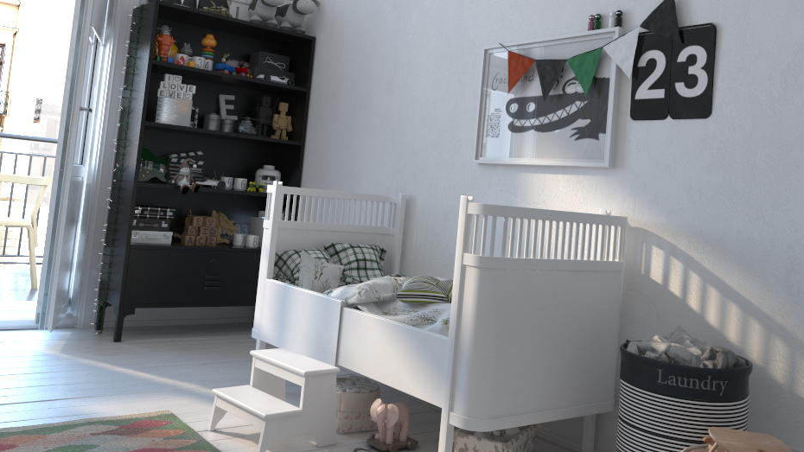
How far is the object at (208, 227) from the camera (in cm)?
419.6
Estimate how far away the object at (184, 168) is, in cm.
415.8
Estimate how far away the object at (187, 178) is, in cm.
389.1
